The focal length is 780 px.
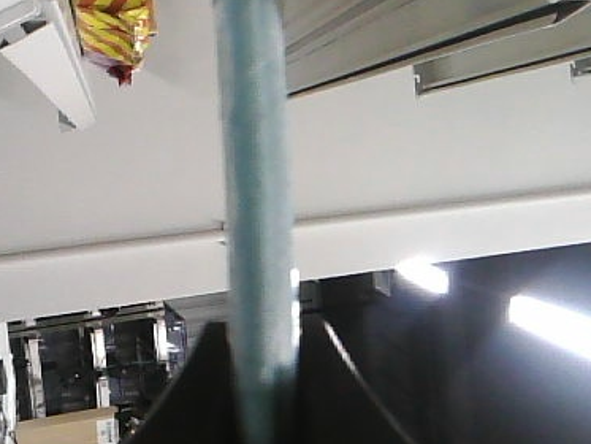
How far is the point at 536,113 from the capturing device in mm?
1532

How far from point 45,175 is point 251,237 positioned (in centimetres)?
132.6

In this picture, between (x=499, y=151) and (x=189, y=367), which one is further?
(x=499, y=151)

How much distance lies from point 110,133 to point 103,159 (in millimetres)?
46

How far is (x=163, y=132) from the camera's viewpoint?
4.546ft

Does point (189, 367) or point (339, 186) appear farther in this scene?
point (339, 186)

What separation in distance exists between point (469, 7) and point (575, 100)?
1.054 metres

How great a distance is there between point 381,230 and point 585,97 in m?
0.488

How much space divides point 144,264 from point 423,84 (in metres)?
0.583

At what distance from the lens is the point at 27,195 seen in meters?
1.337

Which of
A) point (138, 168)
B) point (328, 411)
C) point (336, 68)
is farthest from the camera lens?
point (138, 168)

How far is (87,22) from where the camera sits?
609 mm

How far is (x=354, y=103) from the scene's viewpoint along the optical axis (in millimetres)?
1443

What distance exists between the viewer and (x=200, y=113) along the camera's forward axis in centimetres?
140.0

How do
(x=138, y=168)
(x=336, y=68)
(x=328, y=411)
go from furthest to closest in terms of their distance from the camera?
(x=138, y=168) > (x=336, y=68) > (x=328, y=411)

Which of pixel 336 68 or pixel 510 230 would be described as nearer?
pixel 336 68

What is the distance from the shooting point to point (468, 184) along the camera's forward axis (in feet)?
4.986

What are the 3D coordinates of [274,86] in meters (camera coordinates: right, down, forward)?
(-0.002, -0.016, 0.092)

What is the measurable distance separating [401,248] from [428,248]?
0.055m

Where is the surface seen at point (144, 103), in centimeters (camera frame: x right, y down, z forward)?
(-26.7, -21.1, 137.4)

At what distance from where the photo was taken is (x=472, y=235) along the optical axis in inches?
60.48

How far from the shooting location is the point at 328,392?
92 millimetres

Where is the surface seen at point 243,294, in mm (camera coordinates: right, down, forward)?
(-7, 10, 106)
